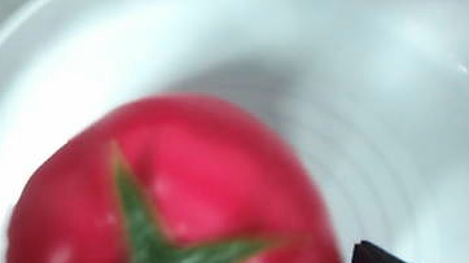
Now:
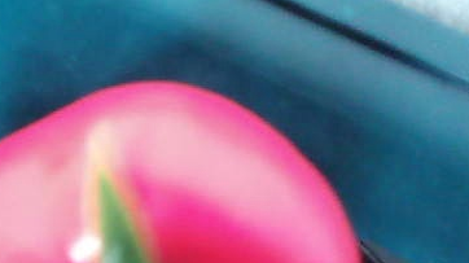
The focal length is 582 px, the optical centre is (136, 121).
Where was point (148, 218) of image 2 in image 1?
moved
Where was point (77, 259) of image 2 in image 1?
moved
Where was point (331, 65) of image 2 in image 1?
out of view
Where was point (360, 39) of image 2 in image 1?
out of view
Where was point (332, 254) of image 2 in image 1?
moved
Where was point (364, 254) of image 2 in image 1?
on the gripper
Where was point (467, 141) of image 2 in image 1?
out of view
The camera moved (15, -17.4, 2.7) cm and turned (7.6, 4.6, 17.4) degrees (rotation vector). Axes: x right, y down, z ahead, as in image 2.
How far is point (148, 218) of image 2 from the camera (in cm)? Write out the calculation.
Match in image 1: it moved, so can't triangulate
Depth by eye ≈ 7.8 cm
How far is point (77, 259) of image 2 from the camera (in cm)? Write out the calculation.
Match in image 1: it moved, so can't triangulate
Depth by eye ≈ 7.6 cm
